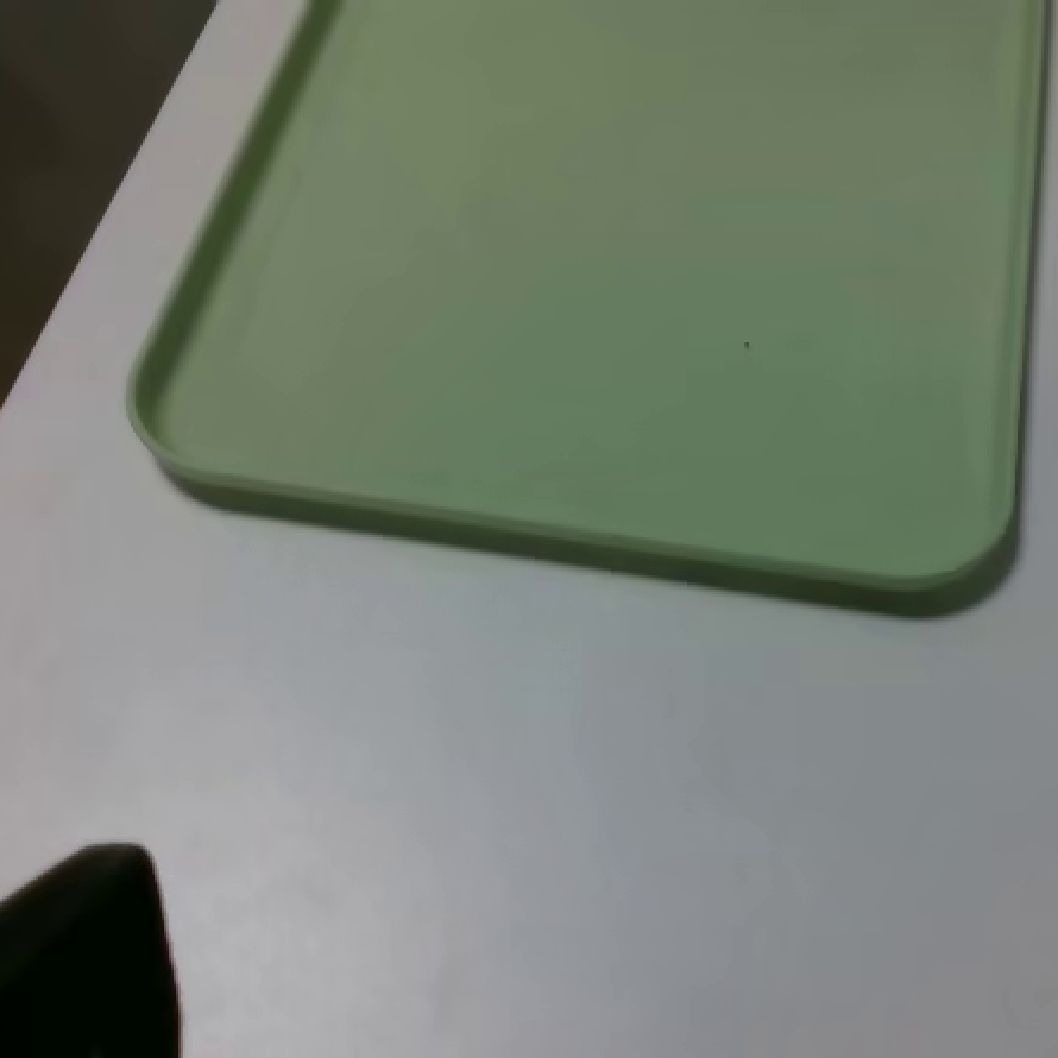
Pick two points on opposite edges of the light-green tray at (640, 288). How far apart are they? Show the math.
Actual span ≈ 26.0 cm
Edges: (193, 256), (1028, 310)
Apparent span = √((1028 - 193)² + (310 - 256)²) = 837 px
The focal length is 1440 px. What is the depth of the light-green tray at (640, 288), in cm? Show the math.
Depth = focal length × actual span / apparent span = 1440 × 26.0 / 837 = 44.7 cm
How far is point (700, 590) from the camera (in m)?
0.403
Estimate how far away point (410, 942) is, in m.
0.347
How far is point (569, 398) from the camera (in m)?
0.431
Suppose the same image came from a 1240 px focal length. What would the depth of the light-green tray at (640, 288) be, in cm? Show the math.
Depth = focal length × actual span / apparent span = 1240 × 26.0 / 837 = 38.5 cm
